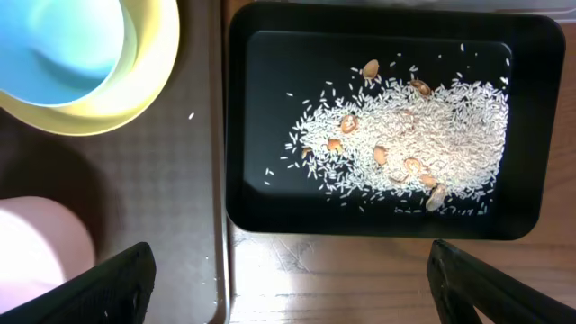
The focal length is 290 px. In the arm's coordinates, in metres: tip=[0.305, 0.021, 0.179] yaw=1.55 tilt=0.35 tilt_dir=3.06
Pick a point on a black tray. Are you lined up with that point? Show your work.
Black tray: at (299, 43)
Where the gripper would land: (281, 180)
Offset right in the image ≈ 0.015 m
Offset up in the image ≈ 0.127 m
Image right, in the arm's axes = (cos(yaw), sin(yaw)) = (cos(1.55), sin(1.55)) = (0.021, 1.000)
Image up, in the arm's axes = (-sin(yaw), cos(yaw)) = (-1.000, 0.021)
Move = offset right * image right + offset up * image up = 0.015 * (0.021, 1.000) + 0.127 * (-1.000, 0.021) = (-0.127, 0.018) m
Target = tip + move = (0.305, 0.021) + (-0.127, 0.018) = (0.178, 0.039) m
Distance to move = sqrt((-0.127)^2 + 0.018^2) = 0.128 m
Lined up (within 0.02 m)? 0.128 >= 0.02, so no
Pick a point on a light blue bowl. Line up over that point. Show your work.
Light blue bowl: at (60, 34)
Where the gripper would land: (281, 180)
Offset right in the image ≈ -0.199 m
Offset up in the image ≈ 0.131 m
Image right, in the arm's axes = (cos(yaw), sin(yaw)) = (cos(1.55), sin(1.55)) = (0.021, 1.000)
Image up, in the arm's axes = (-sin(yaw), cos(yaw)) = (-1.000, 0.021)
Move = offset right * image right + offset up * image up = -0.199 * (0.021, 1.000) + 0.131 * (-1.000, 0.021) = (-0.135, -0.196) m
Target = tip + move = (0.305, 0.021) + (-0.135, -0.196) = (0.170, -0.175) m
Distance to move = sqrt((-0.135)^2 + (-0.196)^2) = 0.238 m
Lined up before the move (within 0.02 m)? 0.238 >= 0.02, so no
